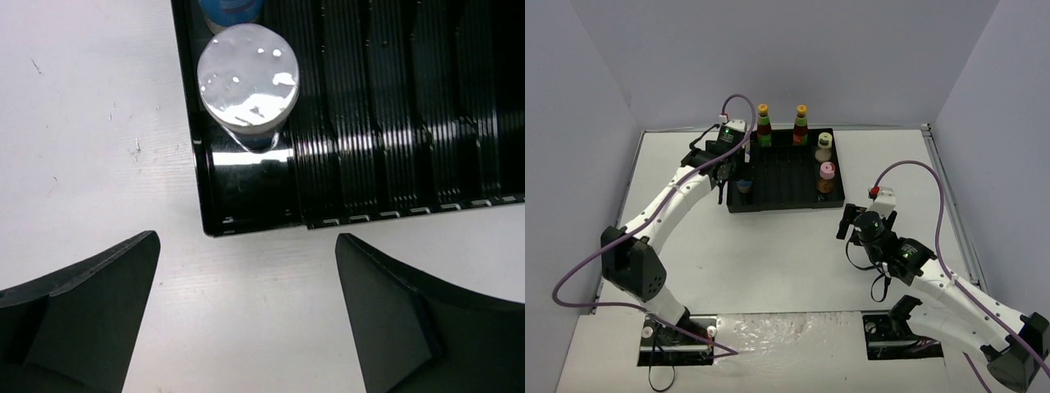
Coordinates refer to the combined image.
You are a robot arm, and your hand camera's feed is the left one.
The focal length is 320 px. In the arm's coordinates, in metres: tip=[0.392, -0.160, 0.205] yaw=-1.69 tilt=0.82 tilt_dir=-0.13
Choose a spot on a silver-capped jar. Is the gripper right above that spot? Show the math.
Silver-capped jar: pixel (248, 78)
Where the gripper would land: (251, 207)
Offset right in the image ≈ 0.000 m
Offset up in the image ≈ 0.081 m
Image right, in the arm's axes = (cos(yaw), sin(yaw)) = (cos(-1.69), sin(-1.69)) = (-0.119, -0.993)
Image up, in the arm's axes = (-sin(yaw), cos(yaw)) = (0.993, -0.119)
Move = offset right × image right + offset up × image up = 0.000 × (-0.119, -0.993) + 0.081 × (0.993, -0.119) = (0.080, -0.010) m
Target = tip + move = (0.392, -0.160) + (0.080, -0.010) = (0.472, -0.170) m
Distance to move = √(0.080² + (-0.010)²) = 0.081 m
Lined up (within 0.02 m)? 0.081 ≥ 0.02, so no
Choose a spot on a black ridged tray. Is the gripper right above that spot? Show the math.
Black ridged tray: pixel (393, 123)
Where the gripper would land: (251, 207)
Offset right in the image ≈ 0.140 m
Offset up in the image ≈ 0.084 m
Image right, in the arm's axes = (cos(yaw), sin(yaw)) = (cos(-1.69), sin(-1.69)) = (-0.119, -0.993)
Image up, in the arm's axes = (-sin(yaw), cos(yaw)) = (0.993, -0.119)
Move = offset right × image right + offset up × image up = 0.140 × (-0.119, -0.993) + 0.084 × (0.993, -0.119) = (0.067, -0.149) m
Target = tip + move = (0.392, -0.160) + (0.067, -0.149) = (0.459, -0.309) m
Distance to move = √(0.067² + (-0.149)²) = 0.163 m
Lined up (within 0.02 m)? 0.163 ≥ 0.02, so no
